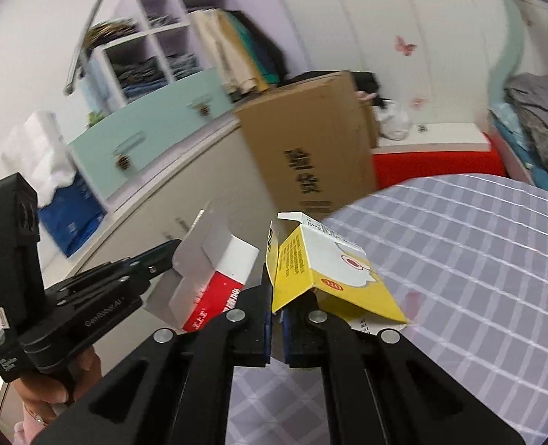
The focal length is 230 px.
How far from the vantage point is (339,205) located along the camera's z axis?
99.2cm

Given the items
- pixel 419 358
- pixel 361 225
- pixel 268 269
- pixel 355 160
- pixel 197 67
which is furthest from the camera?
pixel 197 67

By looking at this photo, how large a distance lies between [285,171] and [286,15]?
994mm

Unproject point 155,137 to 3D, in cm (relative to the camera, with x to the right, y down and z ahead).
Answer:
(-43.9, -31.0, 74.2)

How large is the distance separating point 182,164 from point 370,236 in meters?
0.686

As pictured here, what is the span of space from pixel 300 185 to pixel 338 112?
387mm

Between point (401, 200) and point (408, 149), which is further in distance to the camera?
point (408, 149)

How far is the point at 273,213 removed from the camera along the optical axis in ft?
3.900

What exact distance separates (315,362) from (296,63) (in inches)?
59.12

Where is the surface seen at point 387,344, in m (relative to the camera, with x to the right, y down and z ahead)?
(0.036, 0.040, 0.062)

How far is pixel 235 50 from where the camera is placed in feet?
2.839

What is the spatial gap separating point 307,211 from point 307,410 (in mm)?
982

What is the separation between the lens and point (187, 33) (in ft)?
2.599

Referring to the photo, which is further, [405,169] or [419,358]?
[405,169]

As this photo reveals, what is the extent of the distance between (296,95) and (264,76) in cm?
38.0

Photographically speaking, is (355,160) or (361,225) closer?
(361,225)

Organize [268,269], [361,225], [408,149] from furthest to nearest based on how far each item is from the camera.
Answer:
[408,149]
[361,225]
[268,269]

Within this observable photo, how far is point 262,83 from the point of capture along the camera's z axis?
976mm

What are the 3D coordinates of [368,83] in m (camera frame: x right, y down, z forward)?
(0.496, -0.727, 1.001)

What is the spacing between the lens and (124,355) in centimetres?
56.5

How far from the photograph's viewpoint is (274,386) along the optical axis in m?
0.181

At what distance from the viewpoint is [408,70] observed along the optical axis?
0.940 meters

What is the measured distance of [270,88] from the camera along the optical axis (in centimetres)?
101.6
